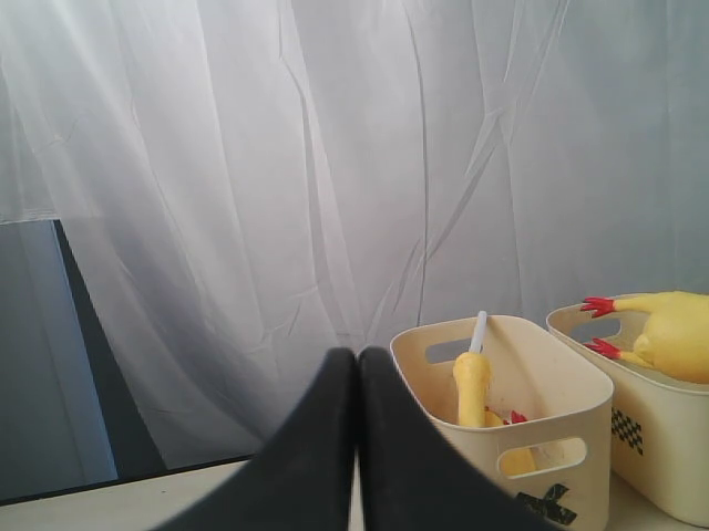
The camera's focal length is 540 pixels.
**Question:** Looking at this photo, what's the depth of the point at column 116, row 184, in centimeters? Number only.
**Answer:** 80.3

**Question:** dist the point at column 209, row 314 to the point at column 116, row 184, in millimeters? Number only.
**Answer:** 238

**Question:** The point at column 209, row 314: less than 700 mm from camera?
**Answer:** Nope.

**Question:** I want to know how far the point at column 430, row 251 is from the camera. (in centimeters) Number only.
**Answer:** 83.0

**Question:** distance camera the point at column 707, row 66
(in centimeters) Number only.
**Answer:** 80.9

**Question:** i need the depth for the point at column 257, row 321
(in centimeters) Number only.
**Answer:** 85.2

